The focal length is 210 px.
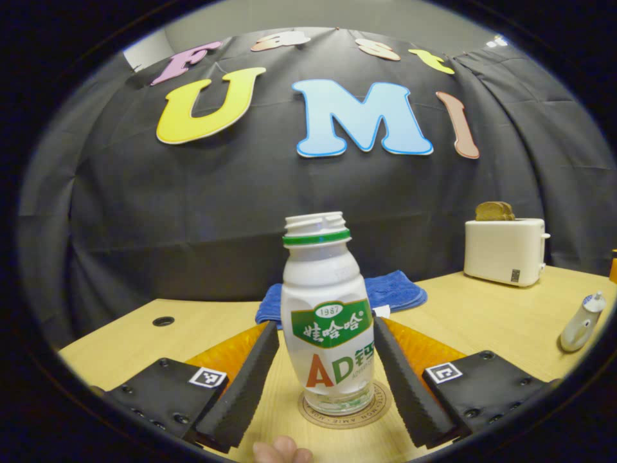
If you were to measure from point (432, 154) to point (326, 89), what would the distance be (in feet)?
1.314

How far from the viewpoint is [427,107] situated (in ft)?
1.655

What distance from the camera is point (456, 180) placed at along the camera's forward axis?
51.2 cm

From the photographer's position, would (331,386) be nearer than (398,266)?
Yes

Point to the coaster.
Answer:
[347, 421]

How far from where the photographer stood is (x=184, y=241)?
49.7cm

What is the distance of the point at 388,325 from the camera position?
0.123 metres

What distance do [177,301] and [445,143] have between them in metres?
1.024

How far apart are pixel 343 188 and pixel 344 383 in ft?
1.547

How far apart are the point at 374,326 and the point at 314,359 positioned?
0.169 ft

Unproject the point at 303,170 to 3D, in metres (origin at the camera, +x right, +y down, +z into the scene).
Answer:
(-0.015, -0.174, 0.499)

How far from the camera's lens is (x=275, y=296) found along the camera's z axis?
0.434 meters

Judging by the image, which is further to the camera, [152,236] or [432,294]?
[152,236]

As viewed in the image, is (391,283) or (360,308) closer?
(360,308)

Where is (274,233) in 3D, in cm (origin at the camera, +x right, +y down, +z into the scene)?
(-8.5, 0.6, 50.2)

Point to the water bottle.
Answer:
[328, 321]

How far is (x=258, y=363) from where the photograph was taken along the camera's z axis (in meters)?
0.091

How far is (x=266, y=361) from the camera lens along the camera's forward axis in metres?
0.104

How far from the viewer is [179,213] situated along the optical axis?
0.494 m
